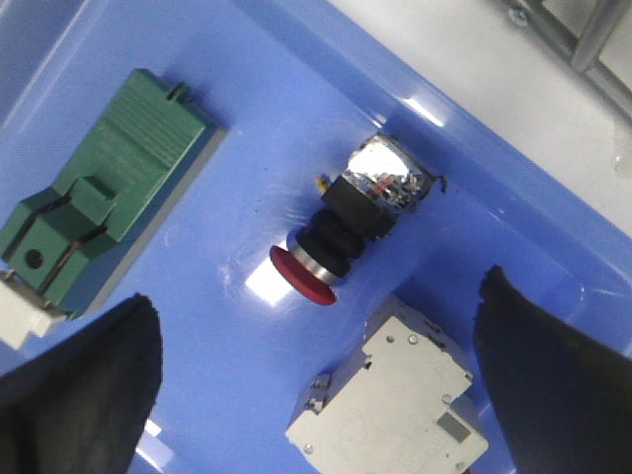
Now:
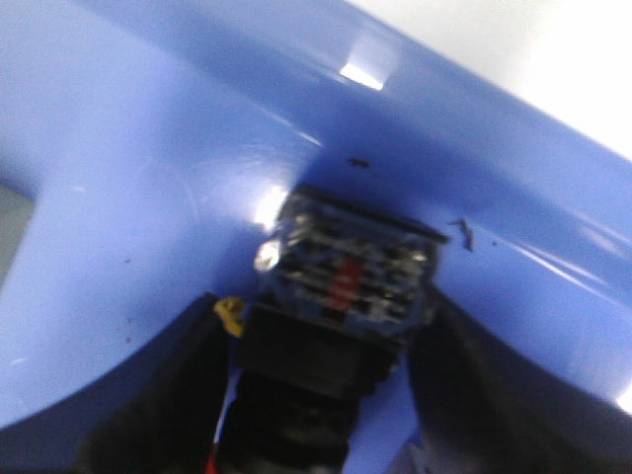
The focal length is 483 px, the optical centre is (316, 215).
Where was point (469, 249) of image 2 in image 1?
[443, 192]
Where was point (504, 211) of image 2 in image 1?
[463, 173]
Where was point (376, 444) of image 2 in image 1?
[377, 294]
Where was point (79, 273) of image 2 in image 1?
[237, 174]
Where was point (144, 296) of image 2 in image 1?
[267, 193]
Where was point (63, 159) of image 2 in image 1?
[242, 113]
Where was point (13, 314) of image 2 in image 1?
[197, 191]
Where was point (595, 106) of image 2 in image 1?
[527, 129]
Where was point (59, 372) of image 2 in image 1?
[214, 227]
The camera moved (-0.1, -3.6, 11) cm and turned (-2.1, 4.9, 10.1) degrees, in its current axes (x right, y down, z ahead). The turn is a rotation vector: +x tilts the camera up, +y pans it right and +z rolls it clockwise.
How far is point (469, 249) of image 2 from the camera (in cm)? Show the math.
In image 1: (443, 192)
Lens distortion: small
With the camera's turn undone = (443, 192) rotated by (2.1, -4.9, -10.1) degrees = (393, 157)
Parallax in y = 157 - 249 = -92 px
Pixels from centre = 157 - 215 = -58 px
Depth = (focal length * move down - pixels from centre * move ahead) / parallax = (483 * (-3.6) - (-58) * 11) / (-92) = (-1738.8 - (-638)) / (-92) = -1100.8 / (-92) = 12.0 cm
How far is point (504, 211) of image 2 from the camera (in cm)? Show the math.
In image 1: (463, 173)
Lens distortion: small
With the camera's turn undone = (463, 173) rotated by (2.1, -4.9, -10.1) degrees = (409, 135)
Parallax in x = 409 - 504 = -95 px
Pixels from centre = 409 - 316 = 93 px
Depth = (focal length * move right - pixels from centre * move ahead) / parallax = (483 * (-0.1) - 93 * 11) / (-95) = (-48.3 - 1023) / (-95) = -1071.3 / (-95) = 11.3 cm
